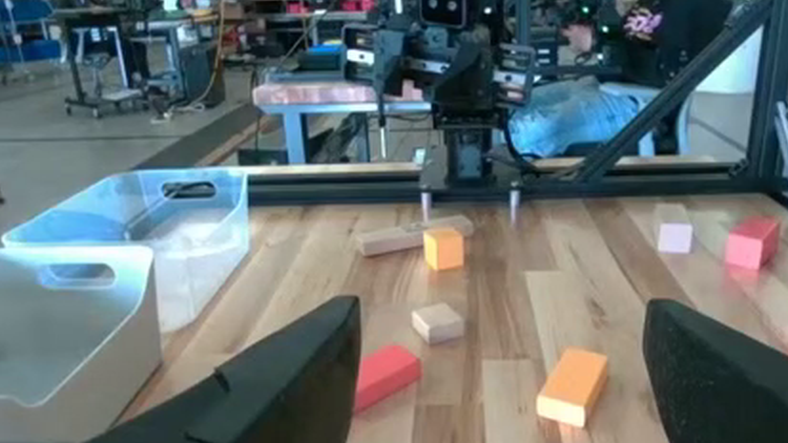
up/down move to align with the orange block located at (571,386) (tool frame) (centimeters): 16.8 down
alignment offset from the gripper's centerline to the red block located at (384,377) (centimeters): 5.8 left / 17.2 down
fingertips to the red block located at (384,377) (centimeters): 30.1
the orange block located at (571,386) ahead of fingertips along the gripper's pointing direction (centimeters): 22.5
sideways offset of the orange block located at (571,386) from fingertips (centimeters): 5.8 right
